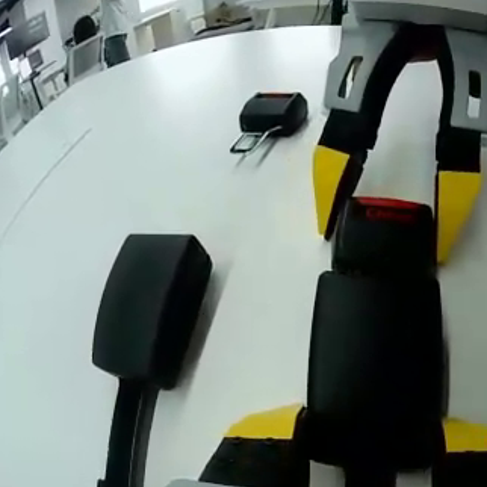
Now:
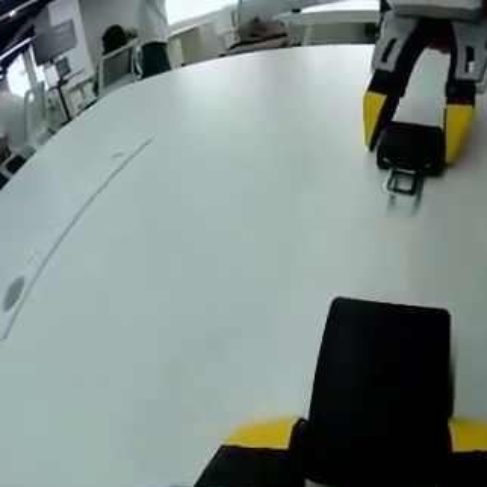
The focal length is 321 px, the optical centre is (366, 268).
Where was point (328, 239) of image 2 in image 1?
[189, 190]
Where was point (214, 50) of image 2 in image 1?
[182, 35]
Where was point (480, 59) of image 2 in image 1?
moved
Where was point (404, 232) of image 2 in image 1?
[249, 179]
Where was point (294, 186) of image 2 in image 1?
[180, 152]
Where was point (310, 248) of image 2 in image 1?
[174, 198]
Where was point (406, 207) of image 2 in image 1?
[259, 160]
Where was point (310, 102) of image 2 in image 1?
[224, 81]
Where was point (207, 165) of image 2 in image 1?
[127, 142]
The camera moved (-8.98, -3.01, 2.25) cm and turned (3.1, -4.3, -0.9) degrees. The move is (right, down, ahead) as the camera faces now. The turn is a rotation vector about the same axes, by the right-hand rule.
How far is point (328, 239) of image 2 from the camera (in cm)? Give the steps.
Same point in image 1: (189, 190)
Lens distortion: too large to triangulate
Depth ~ 19.4 cm
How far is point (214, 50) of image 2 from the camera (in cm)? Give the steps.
Same point in image 1: (182, 35)
Lens distortion: too large to triangulate
Depth ~ 271.5 cm
